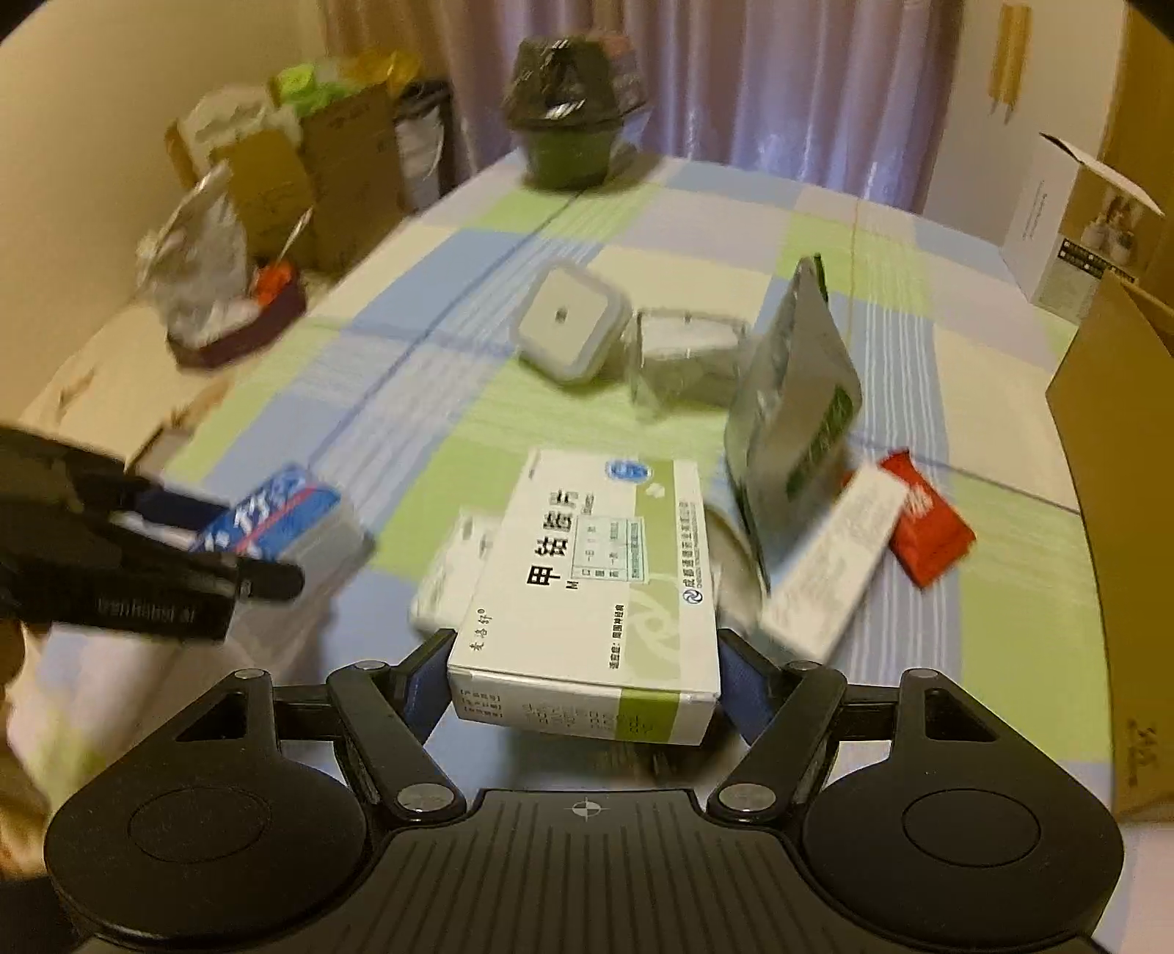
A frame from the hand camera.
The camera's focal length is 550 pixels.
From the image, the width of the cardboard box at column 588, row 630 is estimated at 6.1 centimeters.
